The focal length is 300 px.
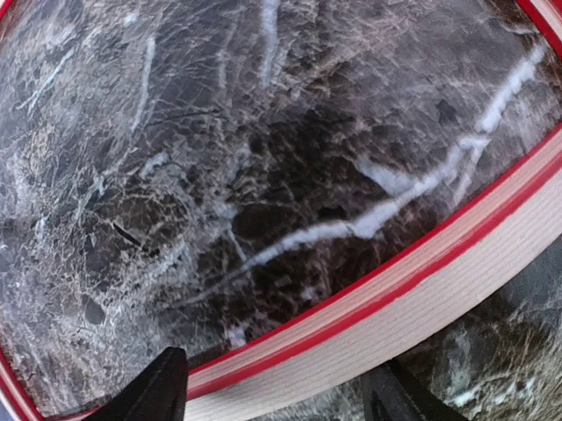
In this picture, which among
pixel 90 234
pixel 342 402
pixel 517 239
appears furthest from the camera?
pixel 90 234

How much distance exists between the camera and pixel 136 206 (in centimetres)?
11.2

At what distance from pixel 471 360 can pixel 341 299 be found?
0.194ft

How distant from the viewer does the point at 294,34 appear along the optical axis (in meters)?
0.092

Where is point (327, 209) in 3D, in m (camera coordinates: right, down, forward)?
(0.017, -0.001, 0.095)

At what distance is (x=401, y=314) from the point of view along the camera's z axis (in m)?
0.081

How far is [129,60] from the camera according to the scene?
0.356 ft

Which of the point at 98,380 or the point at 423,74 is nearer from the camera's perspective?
the point at 423,74

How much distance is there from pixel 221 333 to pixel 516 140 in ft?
0.422

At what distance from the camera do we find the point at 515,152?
7.8 centimetres

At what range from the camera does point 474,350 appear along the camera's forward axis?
0.280 ft

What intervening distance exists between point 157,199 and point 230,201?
30mm

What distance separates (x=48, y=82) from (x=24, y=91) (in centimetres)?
2.9

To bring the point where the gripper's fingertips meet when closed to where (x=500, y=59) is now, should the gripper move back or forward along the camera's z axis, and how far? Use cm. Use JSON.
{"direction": "back", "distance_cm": 1.8}

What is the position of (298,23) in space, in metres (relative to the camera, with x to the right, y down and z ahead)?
(0.009, -0.066, 0.092)

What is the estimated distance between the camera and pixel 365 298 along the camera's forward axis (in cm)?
8.8

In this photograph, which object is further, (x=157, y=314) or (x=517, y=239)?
(x=157, y=314)

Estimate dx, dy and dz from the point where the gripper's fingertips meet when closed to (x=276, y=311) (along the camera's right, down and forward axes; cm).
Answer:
(0.1, -1.6, 0.8)

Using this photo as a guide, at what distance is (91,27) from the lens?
0.113 meters

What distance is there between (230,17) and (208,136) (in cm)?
4.8

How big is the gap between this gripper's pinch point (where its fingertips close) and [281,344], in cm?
0.7

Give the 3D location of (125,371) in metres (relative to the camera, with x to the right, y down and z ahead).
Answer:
(-0.074, 0.080, 0.123)

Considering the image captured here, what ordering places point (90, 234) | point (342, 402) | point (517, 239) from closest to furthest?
point (517, 239), point (342, 402), point (90, 234)

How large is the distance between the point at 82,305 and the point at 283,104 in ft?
0.438

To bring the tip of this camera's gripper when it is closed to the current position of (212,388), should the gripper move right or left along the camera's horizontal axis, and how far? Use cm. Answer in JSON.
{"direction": "left", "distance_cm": 2.4}

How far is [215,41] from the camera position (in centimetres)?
9.9
